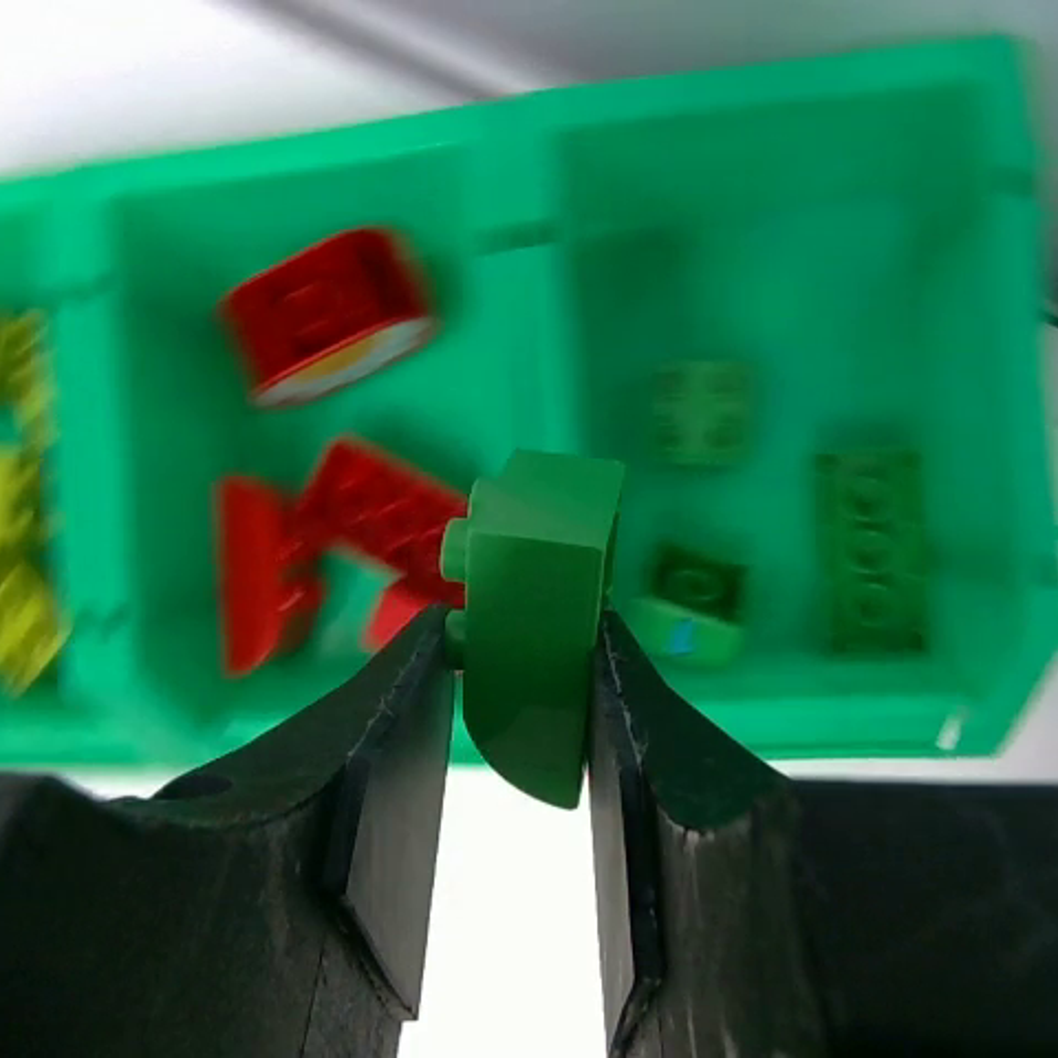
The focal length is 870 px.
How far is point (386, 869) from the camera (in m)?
0.086
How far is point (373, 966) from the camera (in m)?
0.081
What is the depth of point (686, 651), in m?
0.259
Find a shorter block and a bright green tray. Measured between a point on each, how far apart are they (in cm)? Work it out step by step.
Shorter block: at (702, 406), depth: about 27.4 cm
Bright green tray: at (825, 221), depth: about 27.2 cm
Gap across the image: about 7.0 cm
Depth gap = 27.4 - 27.2 = 0.2 cm
Straight-line distance = sqrt(gap across the image^2 + depth gap^2) = sqrt(7.0^2 + 0.2^2) = 7.0 cm
